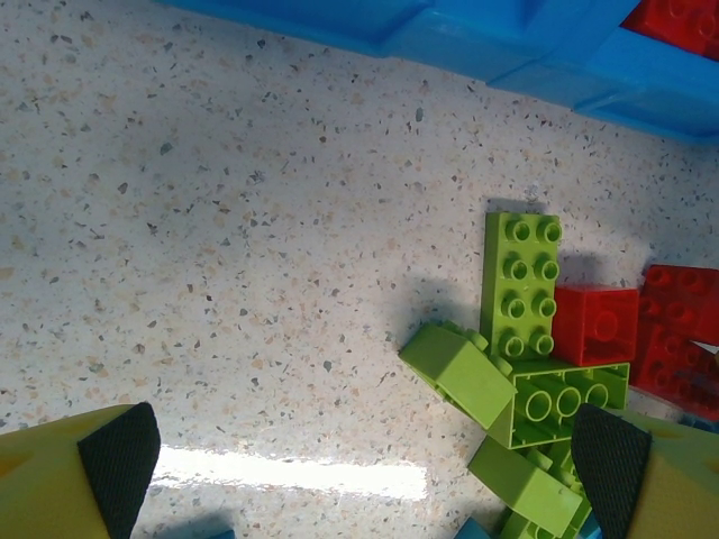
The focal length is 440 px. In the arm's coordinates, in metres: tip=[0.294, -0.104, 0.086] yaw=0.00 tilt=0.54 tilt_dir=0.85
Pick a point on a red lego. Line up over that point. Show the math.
Red lego: at (595, 319)
Spot straight below the gripper: (291, 345)
Gap right in the image ≈ 0.126 m
Gap up in the image ≈ 0.006 m
Image right, in the arm's axes = (cos(yaw), sin(yaw)) = (cos(0.00), sin(0.00)) = (1.000, 0.000)
Image up, in the arm's axes = (-sin(yaw), cos(yaw)) = (0.000, 1.000)
Move = gap right × image right + gap up × image up = 0.126 × (1.000, 0.000) + 0.006 × (0.000, 1.000) = (0.126, 0.006) m
New position = tip + move = (0.294, -0.104) + (0.126, 0.006) = (0.420, -0.098) m
Length of the move = √(0.126² + 0.006²) = 0.126 m
Lined up already (within 0.02 m)? 0.126 ≥ 0.02, so no
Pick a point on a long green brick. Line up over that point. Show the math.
Long green brick: at (520, 274)
Spot straight below the gripper: (291, 345)
Gap right in the image ≈ 0.094 m
Gap up in the image ≈ 0.025 m
Image right, in the arm's axes = (cos(yaw), sin(yaw)) = (cos(0.00), sin(0.00)) = (1.000, 0.000)
Image up, in the arm's axes = (-sin(yaw), cos(yaw)) = (0.000, 1.000)
Move = gap right × image right + gap up × image up = 0.094 × (1.000, 0.000) + 0.025 × (0.000, 1.000) = (0.094, 0.025) m
New position = tip + move = (0.294, -0.104) + (0.094, 0.025) = (0.388, -0.079) m
Length of the move = √(0.094² + 0.025²) = 0.097 m
Lined up already (within 0.02 m)? 0.097 ≥ 0.02, so no
